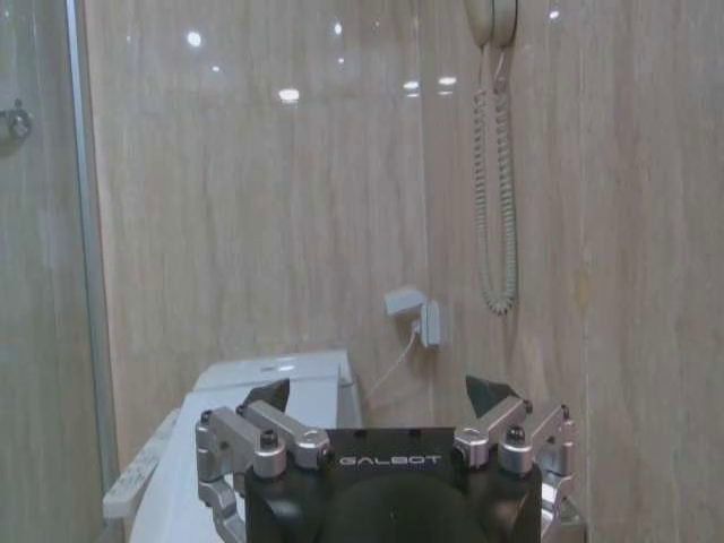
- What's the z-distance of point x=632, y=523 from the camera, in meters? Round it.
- About 0.33 m
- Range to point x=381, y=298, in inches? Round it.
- About 48 in
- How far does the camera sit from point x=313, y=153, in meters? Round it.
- About 1.19 m
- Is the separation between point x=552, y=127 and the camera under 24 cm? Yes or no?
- No
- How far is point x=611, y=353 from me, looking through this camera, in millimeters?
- About 354 mm
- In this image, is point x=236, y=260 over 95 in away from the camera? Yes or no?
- No
